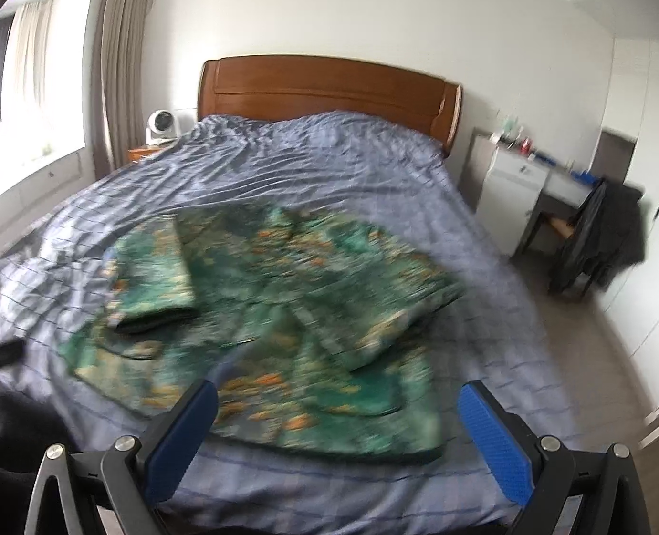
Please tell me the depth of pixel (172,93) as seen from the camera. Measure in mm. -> 1916 millimetres
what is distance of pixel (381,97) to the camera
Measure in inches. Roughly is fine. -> 68 inches
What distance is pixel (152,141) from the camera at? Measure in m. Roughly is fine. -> 1.90 metres
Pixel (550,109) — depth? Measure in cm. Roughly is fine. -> 160 centimetres
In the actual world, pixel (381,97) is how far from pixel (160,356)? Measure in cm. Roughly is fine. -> 198 centimetres
